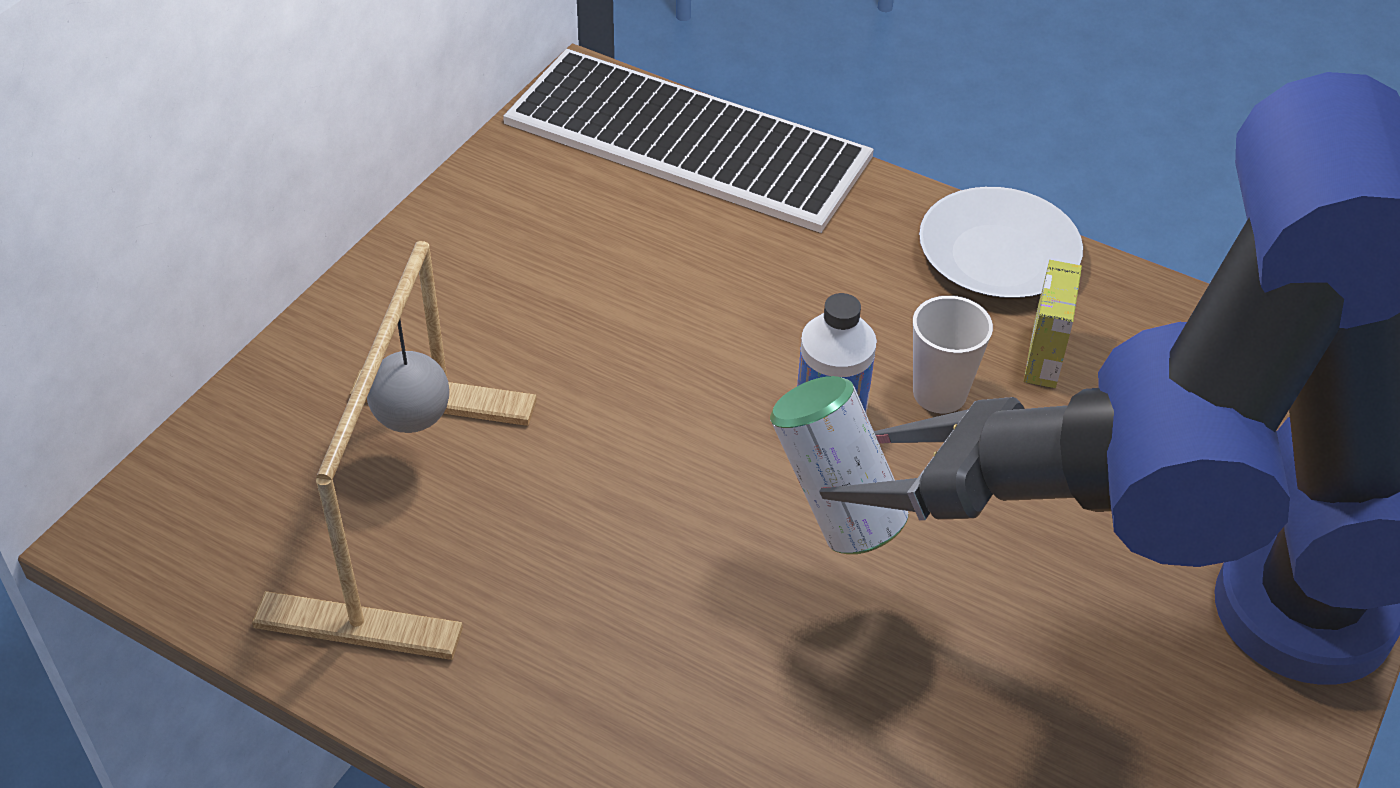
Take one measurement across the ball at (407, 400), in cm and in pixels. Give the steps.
Actual size ≈ 6.5 cm
Edge pixels: (395, 430), (426, 355)
Size in pixels = sqrt((426 - 395)^2 + (430 - 355)^2) = 81 px
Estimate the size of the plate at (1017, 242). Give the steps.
Actual size ≈ 15.3 cm
Edge pixels: (921, 242), (1081, 242)
Size in pixels = 1081 - 921 = 160 px
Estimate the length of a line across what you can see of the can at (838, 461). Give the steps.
Actual size ≈ 13.4 cm
Edge pixels: (803, 383), (878, 547)
Size in pixels = sqrt((878 - 803)^2 + (547 - 383)^2) = 180 px
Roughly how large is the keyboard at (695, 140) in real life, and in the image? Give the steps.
Actual size ≈ 35.5 cm
Edge pixels: (532, 86), (848, 191)
Size in pixels = sqrt((848 - 532)^2 + (191 - 86)^2) = 333 px
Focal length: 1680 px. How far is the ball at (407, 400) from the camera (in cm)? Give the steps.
Depth = focal length * actual size / size in pixels = 1680 * 6.5 / 81 = 134.8 cm
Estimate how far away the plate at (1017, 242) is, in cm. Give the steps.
Depth = focal length * actual size / size in pixels = 1680 * 15.3 / 160 = 160.7 cm
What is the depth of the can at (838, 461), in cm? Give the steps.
Depth = focal length * actual size / size in pixels = 1680 * 13.4 / 180 = 125.1 cm
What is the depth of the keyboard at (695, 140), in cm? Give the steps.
Depth = focal length * actual size / size in pixels = 1680 * 35.5 / 333 = 179.1 cm
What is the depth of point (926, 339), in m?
1.42
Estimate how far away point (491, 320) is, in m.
1.55
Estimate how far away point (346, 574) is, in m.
1.25
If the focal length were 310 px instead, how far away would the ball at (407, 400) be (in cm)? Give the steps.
Depth = focal length * actual size / size in pixels = 310 * 6.5 / 81 = 24.9 cm
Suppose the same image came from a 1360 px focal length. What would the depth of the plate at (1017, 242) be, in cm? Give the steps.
Depth = focal length * actual size / size in pixels = 1360 * 15.3 / 160 = 130.1 cm
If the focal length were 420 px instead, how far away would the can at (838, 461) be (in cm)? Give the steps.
Depth = focal length * actual size / size in pixels = 420 * 13.4 / 180 = 31.3 cm
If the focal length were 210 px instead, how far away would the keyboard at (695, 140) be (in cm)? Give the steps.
Depth = focal length * actual size / size in pixels = 210 * 35.5 / 333 = 22.4 cm
